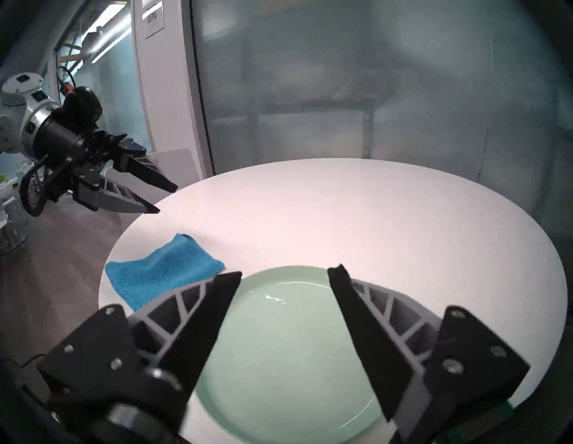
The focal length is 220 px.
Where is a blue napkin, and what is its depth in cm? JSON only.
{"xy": [178, 264], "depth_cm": 30.1}
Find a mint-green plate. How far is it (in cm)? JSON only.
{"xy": [283, 378], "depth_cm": 17.0}
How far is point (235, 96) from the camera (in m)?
1.089
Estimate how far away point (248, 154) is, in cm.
121.2
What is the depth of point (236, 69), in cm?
101.5
